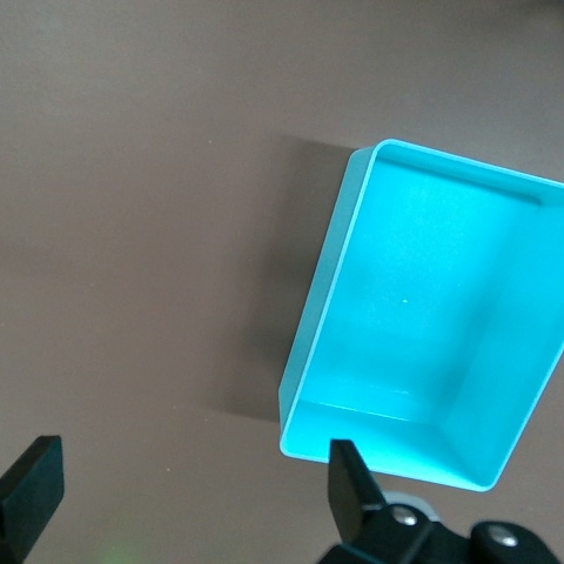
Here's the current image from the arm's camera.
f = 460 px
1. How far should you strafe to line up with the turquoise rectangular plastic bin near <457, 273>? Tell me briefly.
274 millimetres to the right, approximately.
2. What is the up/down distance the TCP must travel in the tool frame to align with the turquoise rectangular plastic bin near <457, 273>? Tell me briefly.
31 millimetres up in the tool frame.
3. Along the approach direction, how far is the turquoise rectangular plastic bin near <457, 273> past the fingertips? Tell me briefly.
Looks like 355 millimetres.
